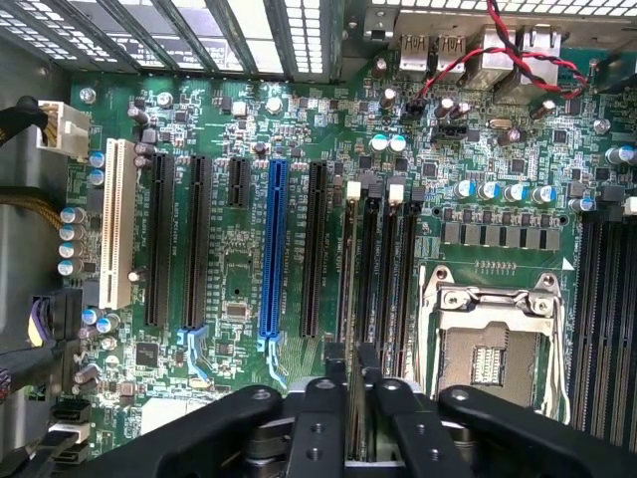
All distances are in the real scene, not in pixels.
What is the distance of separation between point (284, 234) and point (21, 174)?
132 millimetres

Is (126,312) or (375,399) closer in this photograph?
(375,399)

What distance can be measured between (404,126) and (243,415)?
0.163m

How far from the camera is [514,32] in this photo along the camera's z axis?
0.173m

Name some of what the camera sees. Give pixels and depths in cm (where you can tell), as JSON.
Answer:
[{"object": "ram", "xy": [354, 398]}, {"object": "motherboard", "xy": [239, 259], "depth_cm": 20.8}, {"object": "empty CPU socket", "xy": [493, 349], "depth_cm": 20.3}]

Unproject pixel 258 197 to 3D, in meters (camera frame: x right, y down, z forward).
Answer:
(-0.031, -0.024, 0.207)

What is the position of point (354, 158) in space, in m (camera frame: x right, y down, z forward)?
(0.019, -0.044, 0.204)

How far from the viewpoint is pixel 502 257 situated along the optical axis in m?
0.203

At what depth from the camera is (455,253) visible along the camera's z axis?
0.669 ft

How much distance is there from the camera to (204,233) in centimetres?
20.4

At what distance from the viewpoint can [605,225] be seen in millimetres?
199

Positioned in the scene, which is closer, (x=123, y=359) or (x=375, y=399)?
(x=375, y=399)

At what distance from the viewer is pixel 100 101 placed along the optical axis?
206mm

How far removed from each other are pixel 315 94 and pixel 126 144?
0.098 m

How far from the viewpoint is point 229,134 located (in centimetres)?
20.6

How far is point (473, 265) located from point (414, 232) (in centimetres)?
3.6

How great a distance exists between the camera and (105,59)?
0.190 metres
